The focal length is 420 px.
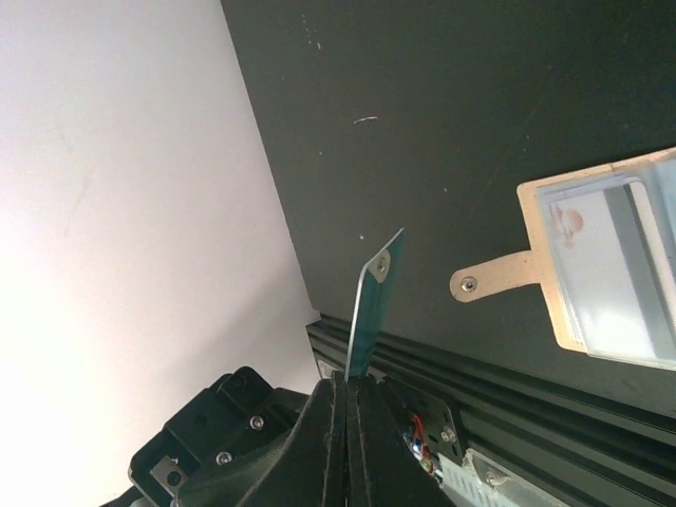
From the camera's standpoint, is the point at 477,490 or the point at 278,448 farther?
the point at 477,490

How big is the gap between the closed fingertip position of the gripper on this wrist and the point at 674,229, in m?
0.171

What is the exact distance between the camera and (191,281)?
0.687 meters

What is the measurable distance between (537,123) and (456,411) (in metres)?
0.267

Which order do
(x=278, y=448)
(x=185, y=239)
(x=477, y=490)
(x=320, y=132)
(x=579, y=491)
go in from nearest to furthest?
(x=278, y=448) < (x=579, y=491) < (x=477, y=490) < (x=320, y=132) < (x=185, y=239)

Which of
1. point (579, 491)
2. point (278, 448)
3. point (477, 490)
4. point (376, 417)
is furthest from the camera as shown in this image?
point (477, 490)

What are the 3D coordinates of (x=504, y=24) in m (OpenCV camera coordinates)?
(0.094, -0.127, 0.225)

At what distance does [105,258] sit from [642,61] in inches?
26.72

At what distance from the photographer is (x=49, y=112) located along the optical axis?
61.3 cm

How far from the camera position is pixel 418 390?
1.369 feet

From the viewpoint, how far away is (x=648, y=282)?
0.192m

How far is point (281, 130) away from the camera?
0.577 metres

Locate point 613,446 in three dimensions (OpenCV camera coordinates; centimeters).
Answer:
(16.9, 11.6, 24.7)

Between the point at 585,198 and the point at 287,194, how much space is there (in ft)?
1.561

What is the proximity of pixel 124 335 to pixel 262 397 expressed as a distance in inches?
21.03

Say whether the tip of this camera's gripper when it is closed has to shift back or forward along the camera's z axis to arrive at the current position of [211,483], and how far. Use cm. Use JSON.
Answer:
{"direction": "forward", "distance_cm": 5.8}

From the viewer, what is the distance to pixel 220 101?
70.9 centimetres

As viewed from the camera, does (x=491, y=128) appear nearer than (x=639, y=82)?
No

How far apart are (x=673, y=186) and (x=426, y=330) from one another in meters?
0.251

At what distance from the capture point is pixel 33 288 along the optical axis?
601mm

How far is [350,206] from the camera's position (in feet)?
1.502

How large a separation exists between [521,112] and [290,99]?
1.125ft

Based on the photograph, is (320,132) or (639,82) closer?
(639,82)

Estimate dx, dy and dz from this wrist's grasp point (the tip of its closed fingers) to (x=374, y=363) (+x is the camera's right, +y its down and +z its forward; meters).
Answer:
(0.047, 0.099, 0.407)

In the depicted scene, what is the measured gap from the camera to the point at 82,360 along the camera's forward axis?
2.045 feet

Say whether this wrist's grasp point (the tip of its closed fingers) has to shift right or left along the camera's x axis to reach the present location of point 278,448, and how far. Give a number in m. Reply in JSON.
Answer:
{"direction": "left", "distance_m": 0.022}

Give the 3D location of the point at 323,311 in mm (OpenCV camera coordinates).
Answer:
(-16, 88, 650)
